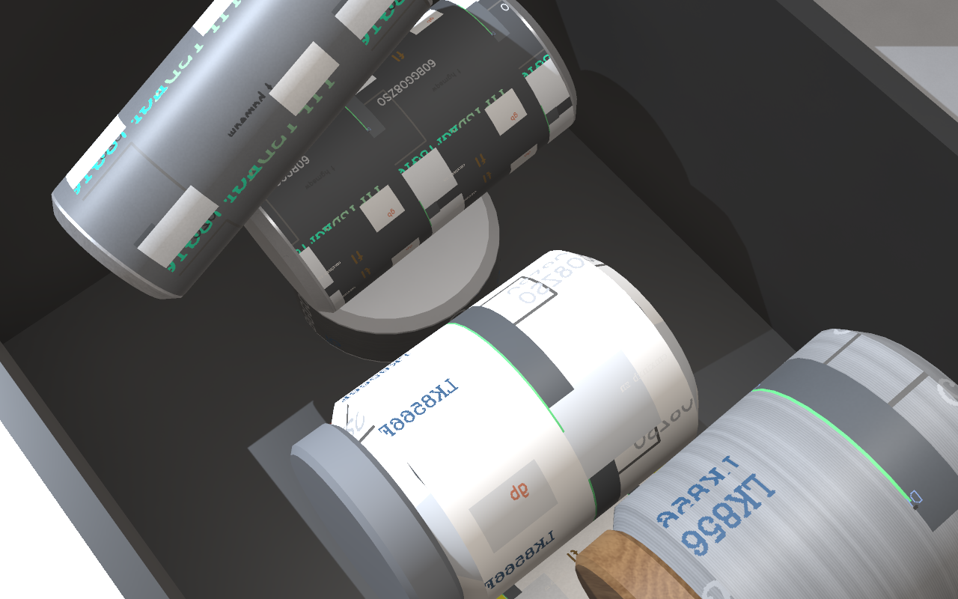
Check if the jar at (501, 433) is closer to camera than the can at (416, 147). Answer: Yep
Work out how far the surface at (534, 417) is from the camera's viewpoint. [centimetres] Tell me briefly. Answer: Estimated at 38.9 cm.
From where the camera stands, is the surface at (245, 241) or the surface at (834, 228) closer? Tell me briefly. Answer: The surface at (834, 228) is in front.
